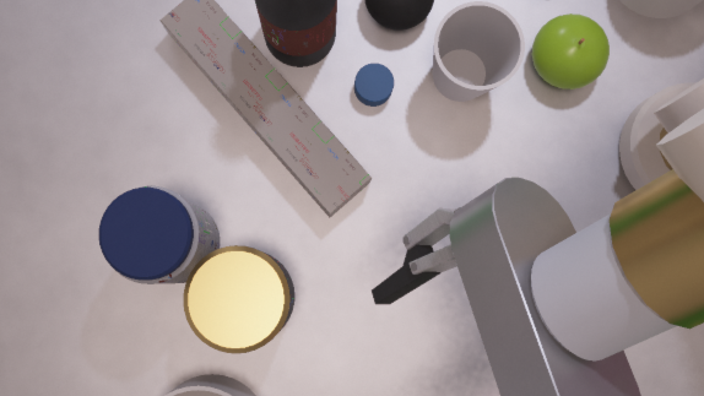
Q1. I wonder if the box at (266, 101) is further away from the camera than the jar at (156, 236).
[A] No
[B] Yes
A1. B

Q2. what depth is the cup at (476, 50) at
[A] 0.766 metres
[B] 1.290 metres
[C] 0.455 metres
[D] 0.270 metres
A2. A

Q3. How much distance separates the camera from the surface at (579, 282)?
[A] 0.230 metres
[B] 0.390 metres
A3. B

Q4. Depth estimate for the surface at (66, 316), please.
[A] 1.056 metres
[B] 1.487 metres
[C] 0.750 metres
A4. C

Q5. How much depth separates the surface at (694, 316) from the surface at (267, 320)?
[A] 0.273 metres
[B] 0.537 metres
A5. A

Q6. What's the camera-distance offset of the surface at (694, 5) beyond the surface at (187, 299)?
[A] 0.078 metres
[B] 0.121 metres
[C] 0.188 metres
[D] 0.050 metres
A6. B

Q7. How far into the scene is the surface at (293, 169), counting from the camera?
[A] 0.395 metres
[B] 0.724 metres
[C] 0.216 metres
A7. B

